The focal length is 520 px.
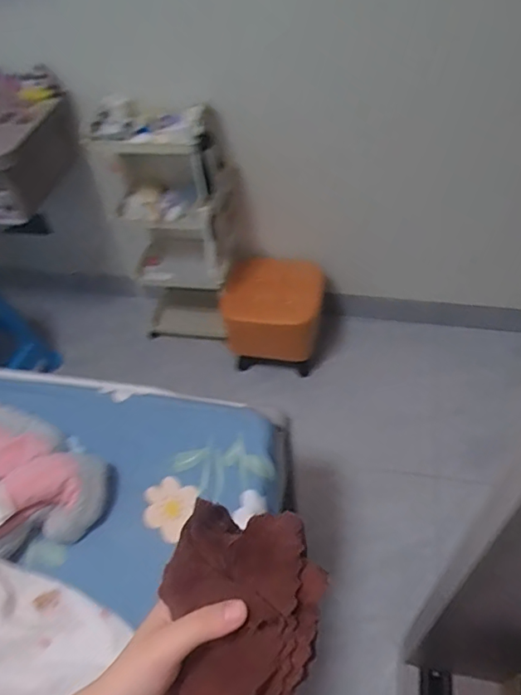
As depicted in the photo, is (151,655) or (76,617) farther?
(76,617)

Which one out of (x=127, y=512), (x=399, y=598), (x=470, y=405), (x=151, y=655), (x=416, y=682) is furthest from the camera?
(x=470, y=405)

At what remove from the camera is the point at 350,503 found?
1464 millimetres

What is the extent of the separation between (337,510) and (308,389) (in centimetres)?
45.0

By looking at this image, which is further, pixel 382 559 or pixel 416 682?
pixel 382 559

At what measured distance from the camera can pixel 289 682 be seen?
0.280 m

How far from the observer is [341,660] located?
126.5 centimetres

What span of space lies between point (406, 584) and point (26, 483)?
928 millimetres

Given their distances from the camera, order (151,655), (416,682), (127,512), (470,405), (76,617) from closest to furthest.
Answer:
(151,655) < (76,617) < (127,512) < (416,682) < (470,405)

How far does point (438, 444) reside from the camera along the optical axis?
166.4 centimetres

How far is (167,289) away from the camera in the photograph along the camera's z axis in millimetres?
1854

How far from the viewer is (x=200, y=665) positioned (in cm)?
30.0

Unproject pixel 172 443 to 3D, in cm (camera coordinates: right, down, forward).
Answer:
(-17.3, 18.7, 102.2)

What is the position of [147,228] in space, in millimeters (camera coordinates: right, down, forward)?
(-343, -361, 1588)

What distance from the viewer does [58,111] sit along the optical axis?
139.9cm

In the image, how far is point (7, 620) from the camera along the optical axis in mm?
801

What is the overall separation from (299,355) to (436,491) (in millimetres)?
606

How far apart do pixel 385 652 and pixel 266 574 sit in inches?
45.64

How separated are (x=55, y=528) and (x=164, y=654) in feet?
2.199

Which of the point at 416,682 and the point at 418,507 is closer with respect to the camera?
the point at 416,682

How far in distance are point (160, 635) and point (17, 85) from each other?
1540 millimetres

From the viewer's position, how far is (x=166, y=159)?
1331 millimetres

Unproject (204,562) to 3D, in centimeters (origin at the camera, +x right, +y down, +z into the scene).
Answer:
(-3.3, 12.7, 30.8)
